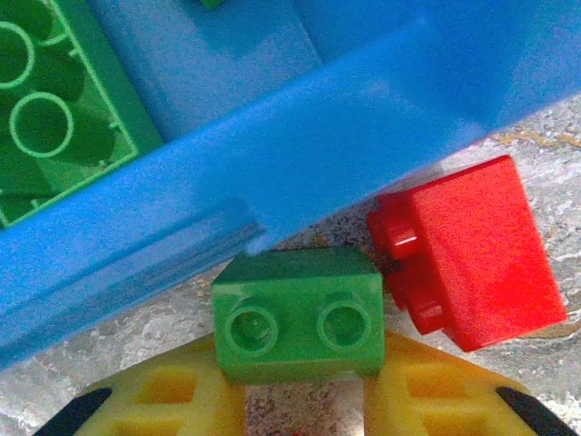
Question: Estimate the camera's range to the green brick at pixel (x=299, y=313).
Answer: 6.3 cm

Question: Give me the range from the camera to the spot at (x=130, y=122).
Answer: 7.4 cm

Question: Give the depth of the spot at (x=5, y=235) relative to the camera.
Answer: 4.1 cm

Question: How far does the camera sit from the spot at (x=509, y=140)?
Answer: 9.2 cm

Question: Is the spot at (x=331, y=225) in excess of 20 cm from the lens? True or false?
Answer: false

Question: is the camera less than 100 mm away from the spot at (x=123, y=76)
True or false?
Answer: true

